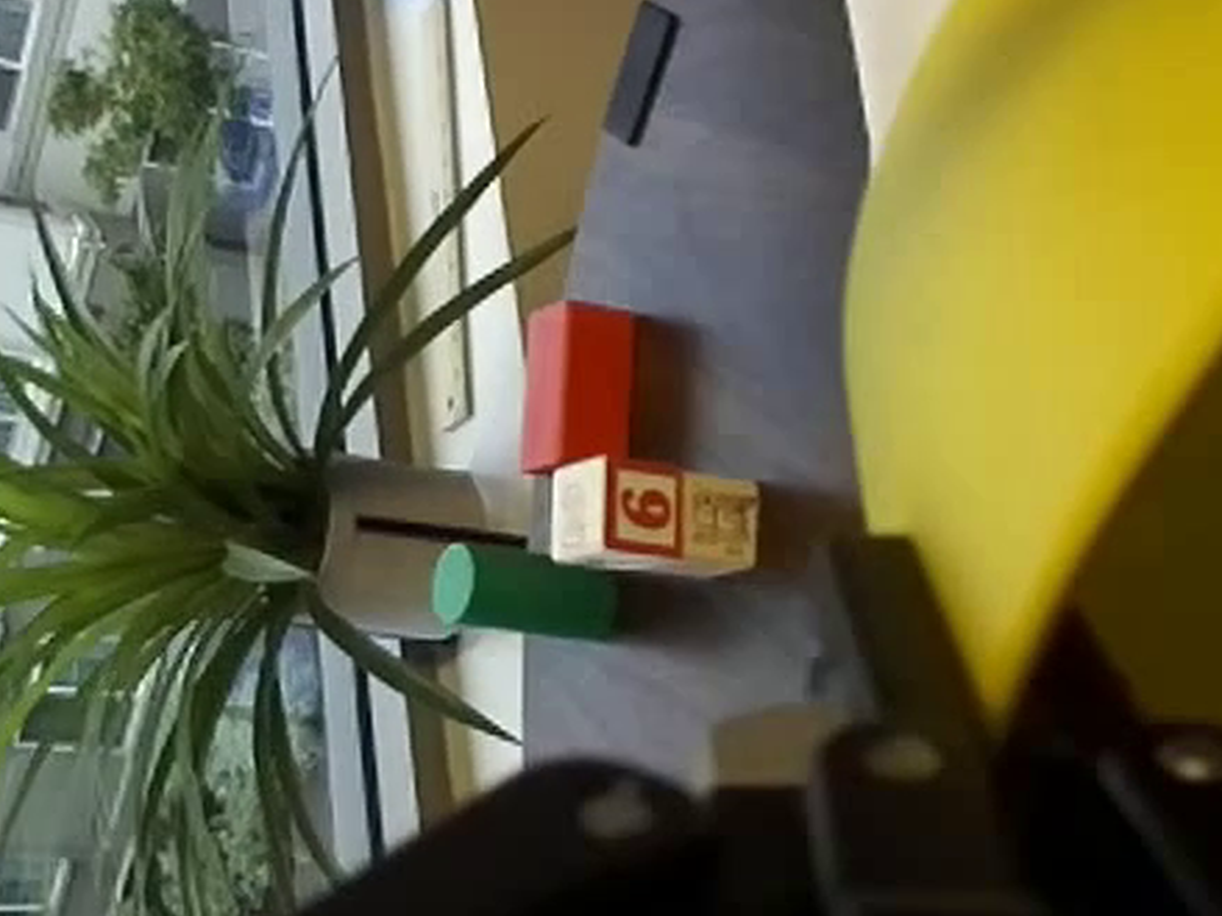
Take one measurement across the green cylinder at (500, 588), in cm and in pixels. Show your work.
True size ≈ 6.2 cm
Edge pixels: (432, 581), (612, 600)
Apparent size = sqrt((612 - 432)^2 + (600 - 581)^2) = 181 px
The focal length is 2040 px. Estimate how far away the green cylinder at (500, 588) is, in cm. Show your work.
Depth = focal length * true size / apparent size = 2040 * 6.2 / 181 = 69.9 cm
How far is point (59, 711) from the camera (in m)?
1.085
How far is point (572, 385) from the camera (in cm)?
72.0
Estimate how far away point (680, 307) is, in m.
0.713
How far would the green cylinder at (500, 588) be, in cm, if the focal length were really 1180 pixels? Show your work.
Depth = focal length * true size / apparent size = 1180 * 6.2 / 181 = 40.4 cm
